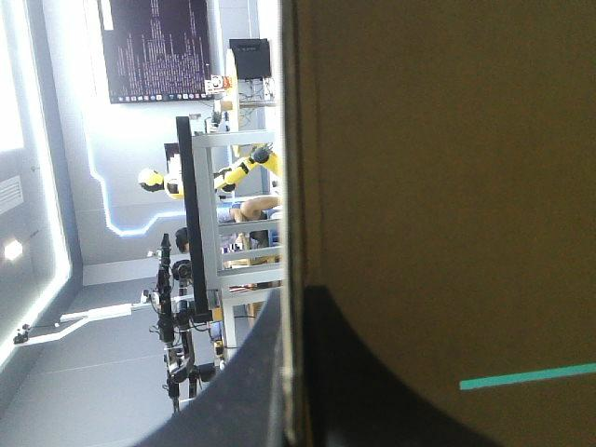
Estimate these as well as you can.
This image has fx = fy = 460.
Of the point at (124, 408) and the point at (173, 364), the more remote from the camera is the point at (124, 408).
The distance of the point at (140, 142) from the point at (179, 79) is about 76 cm.
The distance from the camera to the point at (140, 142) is 475 cm.
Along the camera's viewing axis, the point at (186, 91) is 468 cm out.
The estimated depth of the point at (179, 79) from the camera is 465 cm.
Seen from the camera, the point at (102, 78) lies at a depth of 455 cm.
